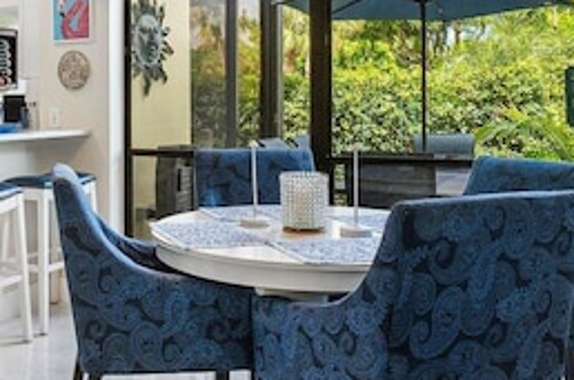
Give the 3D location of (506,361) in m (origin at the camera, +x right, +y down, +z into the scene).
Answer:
(0.50, 0.40, 1.93)

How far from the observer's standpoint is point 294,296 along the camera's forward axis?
253cm

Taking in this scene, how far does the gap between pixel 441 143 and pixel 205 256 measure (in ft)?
7.03

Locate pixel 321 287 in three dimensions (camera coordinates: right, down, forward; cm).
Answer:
(8, 26, 207)

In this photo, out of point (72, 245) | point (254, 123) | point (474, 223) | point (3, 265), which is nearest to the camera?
point (474, 223)

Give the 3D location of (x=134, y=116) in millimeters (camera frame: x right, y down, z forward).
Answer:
(-959, -461, 4501)

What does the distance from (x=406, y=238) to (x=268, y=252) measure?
1.81ft

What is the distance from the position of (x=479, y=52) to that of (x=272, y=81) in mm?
1185

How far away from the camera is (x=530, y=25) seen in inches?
144

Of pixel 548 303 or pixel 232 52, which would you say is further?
pixel 232 52

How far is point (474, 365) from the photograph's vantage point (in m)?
1.89

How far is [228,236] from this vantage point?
239cm

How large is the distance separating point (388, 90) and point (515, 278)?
7.48 ft

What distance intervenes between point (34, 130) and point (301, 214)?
2.51m

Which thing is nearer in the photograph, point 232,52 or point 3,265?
point 3,265

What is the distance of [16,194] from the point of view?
3.46m

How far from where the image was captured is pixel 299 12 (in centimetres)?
411

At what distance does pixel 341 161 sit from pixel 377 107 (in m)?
0.34

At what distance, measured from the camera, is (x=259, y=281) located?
2085 mm

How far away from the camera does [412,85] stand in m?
4.01

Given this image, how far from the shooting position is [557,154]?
3633mm

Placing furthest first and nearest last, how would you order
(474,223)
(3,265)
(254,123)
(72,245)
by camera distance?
(254,123) → (3,265) → (72,245) → (474,223)

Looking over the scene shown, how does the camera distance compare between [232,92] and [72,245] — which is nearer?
[72,245]
